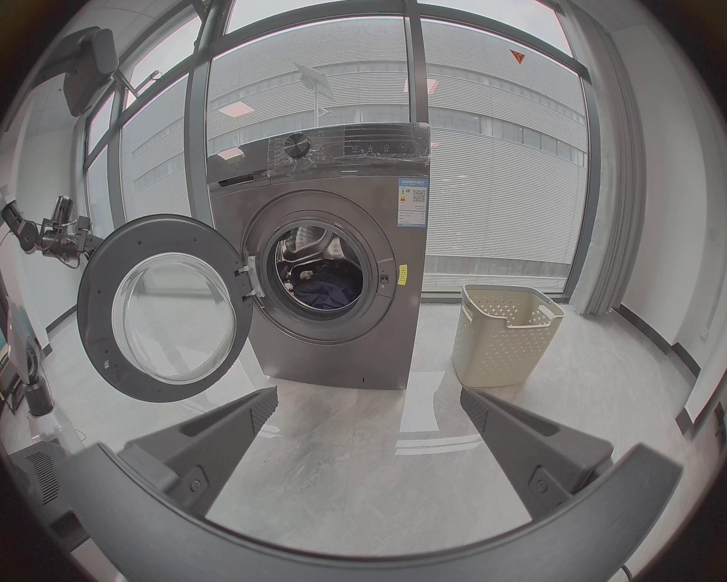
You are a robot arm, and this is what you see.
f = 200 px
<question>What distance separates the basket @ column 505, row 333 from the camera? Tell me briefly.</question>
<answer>Roughly 55.5 cm from the viewpoint.</answer>
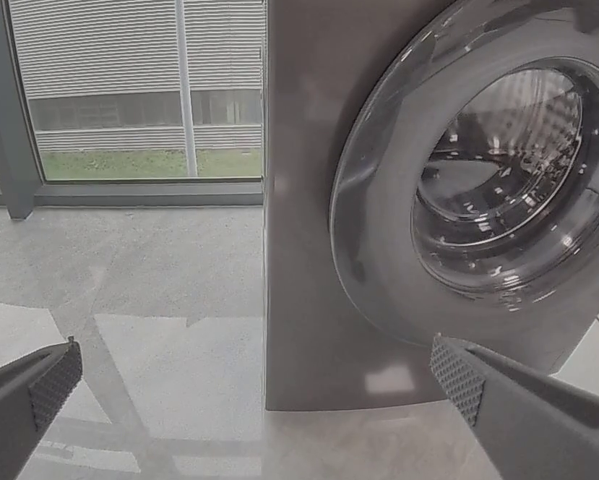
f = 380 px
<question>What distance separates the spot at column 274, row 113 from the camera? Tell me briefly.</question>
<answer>Roughly 32.4 cm from the viewpoint.</answer>
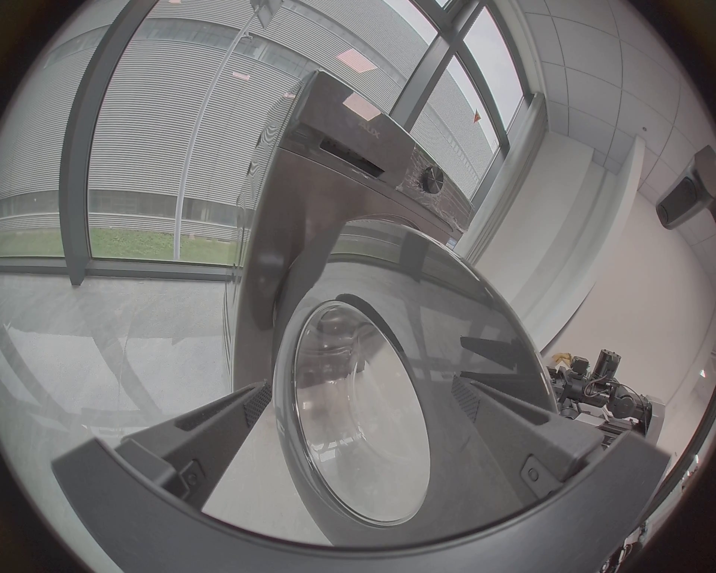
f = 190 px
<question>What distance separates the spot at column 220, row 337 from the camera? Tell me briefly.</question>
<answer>Roughly 68.7 cm from the viewpoint.</answer>
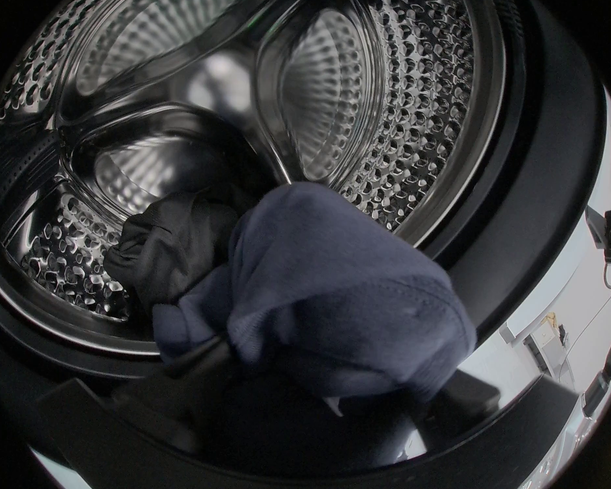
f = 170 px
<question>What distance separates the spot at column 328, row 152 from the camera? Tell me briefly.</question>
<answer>Roughly 29.9 cm from the viewpoint.</answer>
